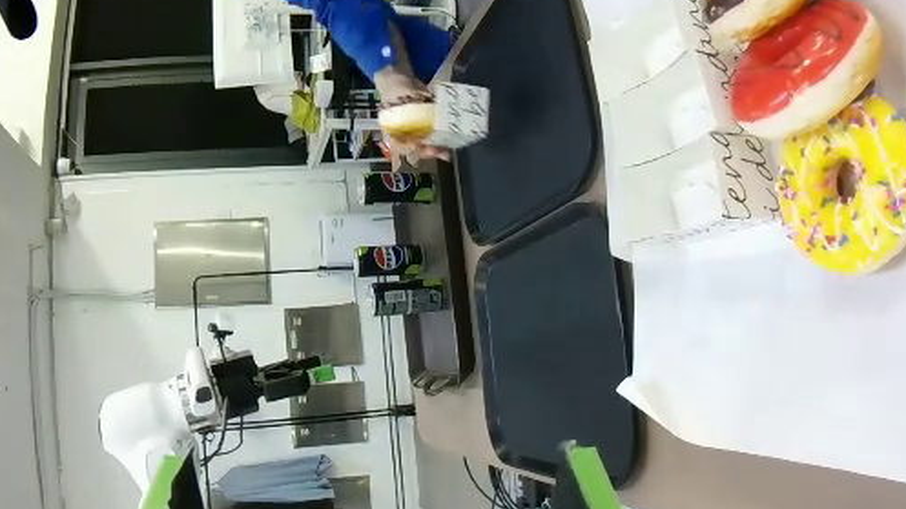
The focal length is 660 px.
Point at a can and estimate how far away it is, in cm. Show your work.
Pixel: (403, 259)
Endpoints: (354, 260), (423, 260)
Size in the image = 423 - 354 = 69 px
Actual size ≈ 11.6 cm
Distance = focal length × actual size / size in the image = 660 × 11.6 / 69 = 111.0 cm
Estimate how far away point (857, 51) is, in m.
0.225
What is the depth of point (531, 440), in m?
0.732
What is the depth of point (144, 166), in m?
3.736
